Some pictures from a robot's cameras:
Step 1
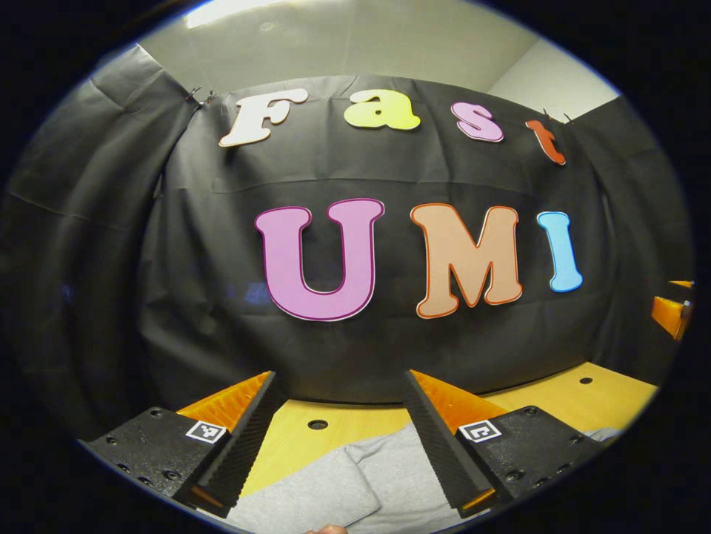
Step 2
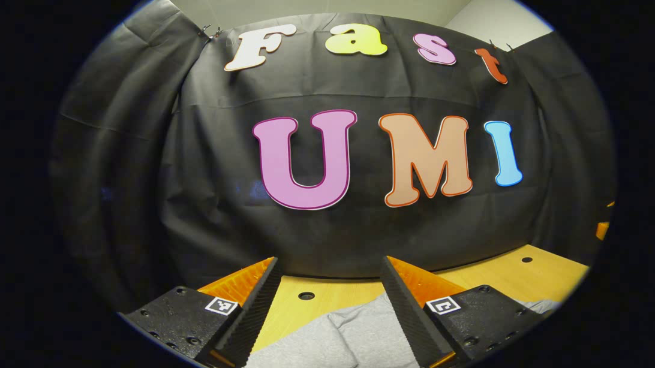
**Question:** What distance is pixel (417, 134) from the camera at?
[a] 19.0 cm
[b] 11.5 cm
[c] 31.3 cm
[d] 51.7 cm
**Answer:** d

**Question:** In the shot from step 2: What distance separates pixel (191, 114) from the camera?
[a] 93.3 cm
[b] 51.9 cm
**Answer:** b

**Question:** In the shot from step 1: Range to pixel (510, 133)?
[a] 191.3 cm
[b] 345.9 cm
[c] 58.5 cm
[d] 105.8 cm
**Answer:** c

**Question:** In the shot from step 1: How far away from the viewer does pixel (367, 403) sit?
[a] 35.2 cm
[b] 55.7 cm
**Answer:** b

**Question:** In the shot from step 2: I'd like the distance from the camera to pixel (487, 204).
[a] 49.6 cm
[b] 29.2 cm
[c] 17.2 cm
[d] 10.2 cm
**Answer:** a

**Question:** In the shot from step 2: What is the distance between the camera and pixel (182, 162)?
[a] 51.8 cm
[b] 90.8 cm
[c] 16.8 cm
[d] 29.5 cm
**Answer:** a

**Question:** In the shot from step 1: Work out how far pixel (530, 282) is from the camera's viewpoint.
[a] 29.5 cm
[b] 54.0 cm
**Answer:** b

